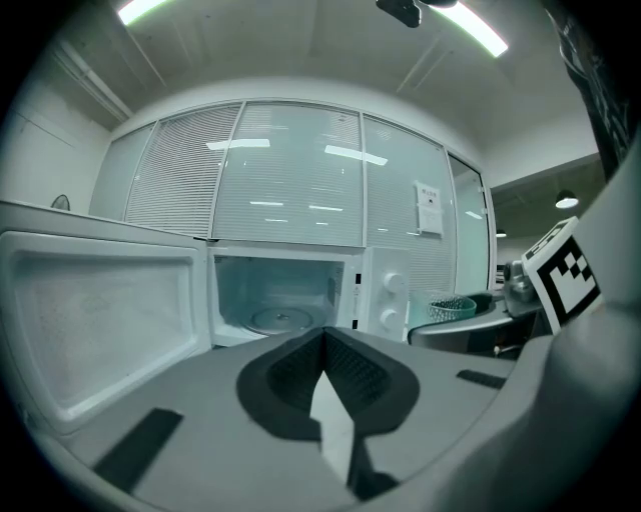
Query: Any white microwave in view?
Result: yep
